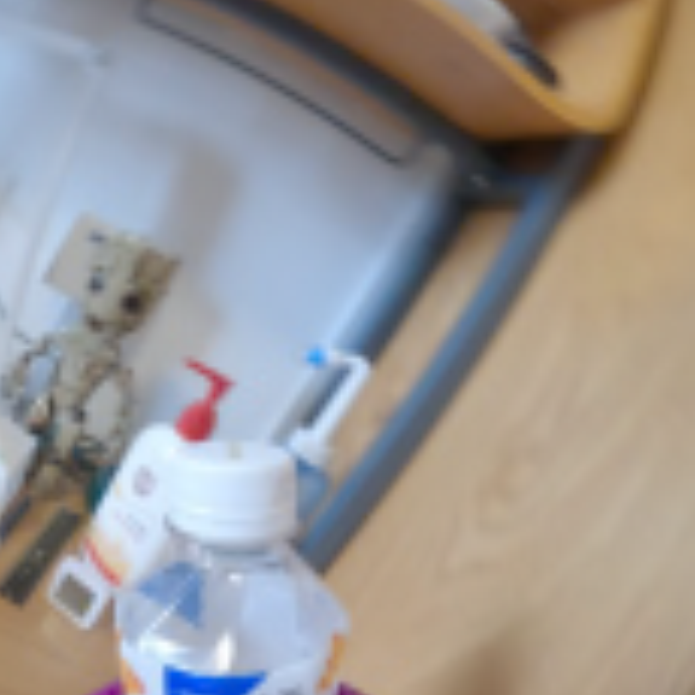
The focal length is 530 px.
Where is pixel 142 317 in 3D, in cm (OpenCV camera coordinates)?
(-16.3, -2.9, 40.5)

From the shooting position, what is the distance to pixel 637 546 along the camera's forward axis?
23.0 centimetres

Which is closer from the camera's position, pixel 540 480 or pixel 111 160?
pixel 540 480

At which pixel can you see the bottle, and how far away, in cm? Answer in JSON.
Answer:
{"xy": [226, 649], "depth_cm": 8.2}

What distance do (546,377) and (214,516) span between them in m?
0.317

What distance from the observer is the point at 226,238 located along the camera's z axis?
0.559 meters

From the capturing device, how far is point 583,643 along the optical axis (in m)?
0.220

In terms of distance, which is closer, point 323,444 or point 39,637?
point 39,637

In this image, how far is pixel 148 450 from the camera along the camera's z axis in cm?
35.8

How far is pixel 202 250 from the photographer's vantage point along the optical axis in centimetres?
55.3

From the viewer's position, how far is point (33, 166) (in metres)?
0.477

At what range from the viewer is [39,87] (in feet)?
1.511

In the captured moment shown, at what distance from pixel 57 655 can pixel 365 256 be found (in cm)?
50.6

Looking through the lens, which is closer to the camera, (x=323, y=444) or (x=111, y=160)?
(x=323, y=444)

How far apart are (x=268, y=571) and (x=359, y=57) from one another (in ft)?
1.526

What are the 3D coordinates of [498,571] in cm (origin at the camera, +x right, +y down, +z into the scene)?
(9.9, 13.0, 29.7)

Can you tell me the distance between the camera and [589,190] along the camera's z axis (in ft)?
1.379

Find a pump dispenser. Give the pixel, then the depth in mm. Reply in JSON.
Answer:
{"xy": [190, 420], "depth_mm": 358}

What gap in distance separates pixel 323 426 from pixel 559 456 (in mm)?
212
